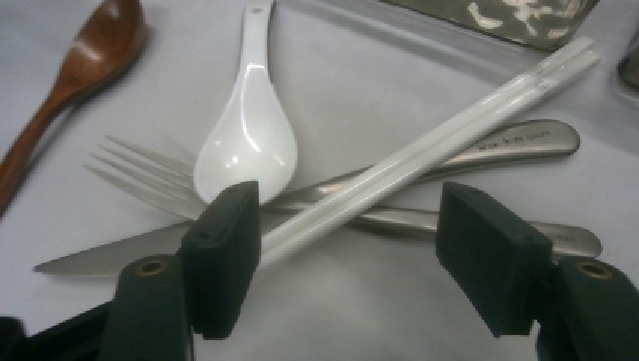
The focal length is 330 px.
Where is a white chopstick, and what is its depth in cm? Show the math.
Location: (573, 59)
Edge pixels: (417, 140), (433, 166)
Size in pixels = √((433 − 417)² + (166 − 140)²) = 31 px
Physical size ≈ 1.2 cm
Depth = focal length × physical size ÷ size in pixels = 330 × 1.2 ÷ 31 = 12.8 cm
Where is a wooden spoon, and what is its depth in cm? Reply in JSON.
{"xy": [109, 39], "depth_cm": 17.5}
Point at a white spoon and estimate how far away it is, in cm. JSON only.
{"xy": [249, 149], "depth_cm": 14.0}
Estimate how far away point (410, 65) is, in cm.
16.1
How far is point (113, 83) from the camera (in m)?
0.186
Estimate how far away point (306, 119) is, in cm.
15.8
